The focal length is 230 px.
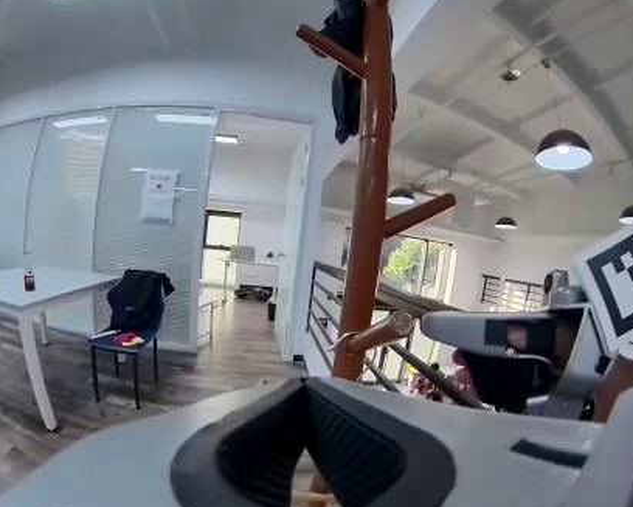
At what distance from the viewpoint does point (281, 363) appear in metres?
2.107

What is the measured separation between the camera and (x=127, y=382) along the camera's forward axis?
128.8cm

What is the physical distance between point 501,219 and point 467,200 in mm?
1015

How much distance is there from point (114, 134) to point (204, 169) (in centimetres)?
106.7

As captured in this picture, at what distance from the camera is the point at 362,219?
0.221m

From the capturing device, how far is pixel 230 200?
4463 millimetres

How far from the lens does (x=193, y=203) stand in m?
1.974

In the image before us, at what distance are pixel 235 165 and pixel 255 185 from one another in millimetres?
581

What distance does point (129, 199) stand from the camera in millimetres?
1806

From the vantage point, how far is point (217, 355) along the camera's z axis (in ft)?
6.762

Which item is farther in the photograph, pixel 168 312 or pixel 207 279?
pixel 207 279

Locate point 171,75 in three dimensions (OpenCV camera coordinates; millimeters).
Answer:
(-1440, -1858, 1823)

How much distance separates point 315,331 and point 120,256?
2.125 m

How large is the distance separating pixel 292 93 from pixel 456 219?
408.9 cm

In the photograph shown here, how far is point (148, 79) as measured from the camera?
1.766m

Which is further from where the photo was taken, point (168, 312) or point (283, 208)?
point (283, 208)

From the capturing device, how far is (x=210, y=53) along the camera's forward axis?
74.55 inches

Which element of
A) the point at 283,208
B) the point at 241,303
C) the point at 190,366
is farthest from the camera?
the point at 283,208

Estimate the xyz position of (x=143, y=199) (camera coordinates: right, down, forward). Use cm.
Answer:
(-160.3, -52.8, 184.4)

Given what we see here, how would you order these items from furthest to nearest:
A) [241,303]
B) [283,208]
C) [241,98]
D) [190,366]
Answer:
[283,208] → [241,303] → [241,98] → [190,366]

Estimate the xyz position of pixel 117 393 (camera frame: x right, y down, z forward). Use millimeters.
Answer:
(-1371, 966, 1142)

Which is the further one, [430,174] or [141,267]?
[430,174]

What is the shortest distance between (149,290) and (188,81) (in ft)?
6.778
